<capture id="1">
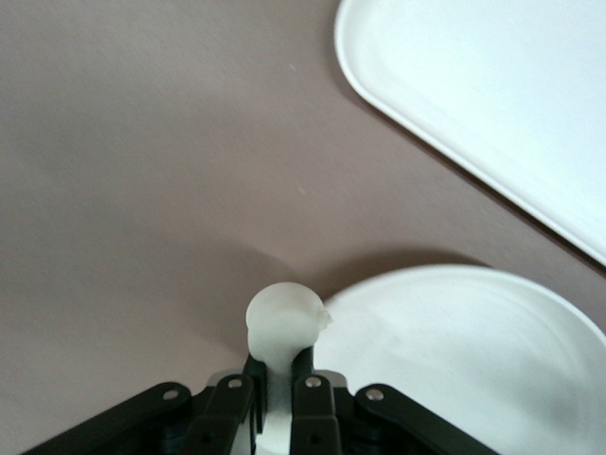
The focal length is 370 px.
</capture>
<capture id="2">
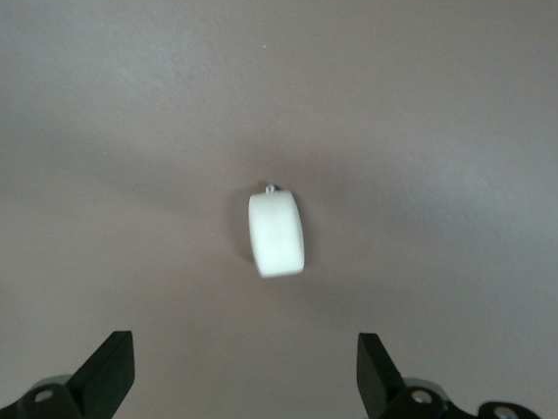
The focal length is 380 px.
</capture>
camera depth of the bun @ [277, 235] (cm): 26.9
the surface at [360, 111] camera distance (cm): 28.8
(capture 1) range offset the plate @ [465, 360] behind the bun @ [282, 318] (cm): 6.1
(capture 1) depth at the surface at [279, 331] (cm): 13.6
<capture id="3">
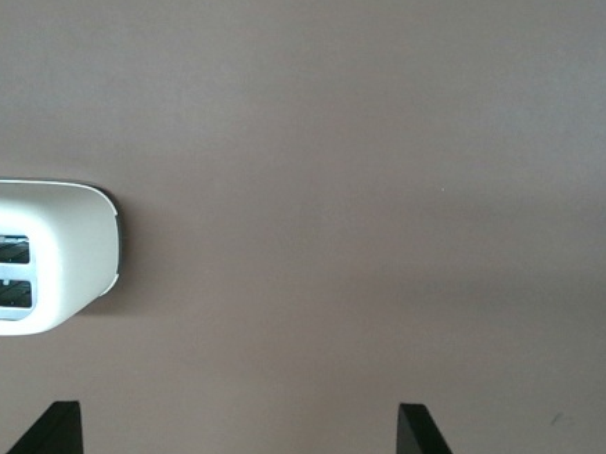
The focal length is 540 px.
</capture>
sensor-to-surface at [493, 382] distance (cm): 65.6
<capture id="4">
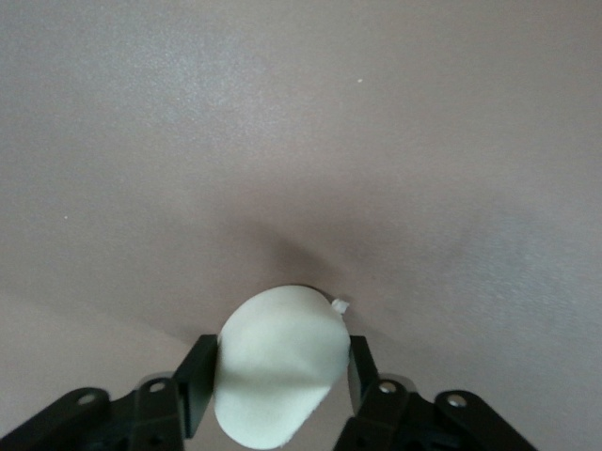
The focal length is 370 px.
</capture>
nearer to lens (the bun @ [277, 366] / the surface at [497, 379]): bun @ [277, 366]
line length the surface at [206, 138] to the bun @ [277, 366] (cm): 9.7
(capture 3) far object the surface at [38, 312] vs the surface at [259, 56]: surface at [259, 56]
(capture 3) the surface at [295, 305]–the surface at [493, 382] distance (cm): 25.7
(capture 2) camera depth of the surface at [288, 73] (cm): 27.9
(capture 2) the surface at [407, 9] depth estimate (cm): 27.3
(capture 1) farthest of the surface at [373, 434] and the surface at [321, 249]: surface at [321, 249]
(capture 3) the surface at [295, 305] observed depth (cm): 63.9
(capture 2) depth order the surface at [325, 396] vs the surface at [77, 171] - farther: surface at [325, 396]
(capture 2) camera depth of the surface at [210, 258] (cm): 30.9
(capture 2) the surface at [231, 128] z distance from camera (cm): 28.6
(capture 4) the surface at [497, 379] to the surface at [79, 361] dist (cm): 20.2
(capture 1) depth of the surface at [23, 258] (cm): 20.4
